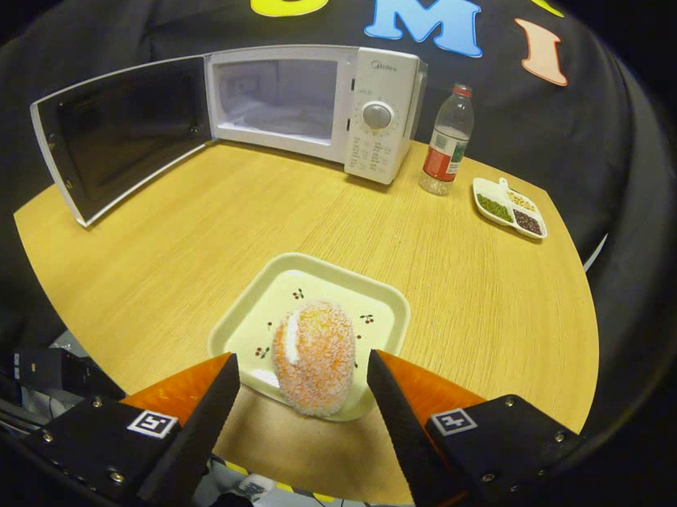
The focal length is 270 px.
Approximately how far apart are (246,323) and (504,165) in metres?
0.84

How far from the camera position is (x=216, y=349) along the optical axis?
194 mm

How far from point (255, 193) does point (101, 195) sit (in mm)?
249

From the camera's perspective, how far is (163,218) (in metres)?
0.30

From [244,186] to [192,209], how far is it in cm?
9.1

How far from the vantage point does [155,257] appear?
0.26 meters

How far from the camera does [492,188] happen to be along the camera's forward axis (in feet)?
1.49

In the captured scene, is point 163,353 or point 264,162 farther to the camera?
point 264,162

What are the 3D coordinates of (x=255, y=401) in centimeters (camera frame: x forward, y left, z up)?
(17.4, 6.2, -13.7)

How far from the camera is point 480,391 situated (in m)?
0.20

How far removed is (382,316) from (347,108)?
328 mm

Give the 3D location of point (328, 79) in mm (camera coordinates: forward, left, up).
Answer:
(329, 5, 309)

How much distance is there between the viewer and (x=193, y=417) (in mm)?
72

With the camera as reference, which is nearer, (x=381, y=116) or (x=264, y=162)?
(x=381, y=116)

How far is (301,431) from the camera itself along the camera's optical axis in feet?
0.53

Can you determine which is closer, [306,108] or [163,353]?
[163,353]

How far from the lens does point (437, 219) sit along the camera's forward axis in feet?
1.23

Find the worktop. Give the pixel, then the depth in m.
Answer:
(169, 252), 0.265 m
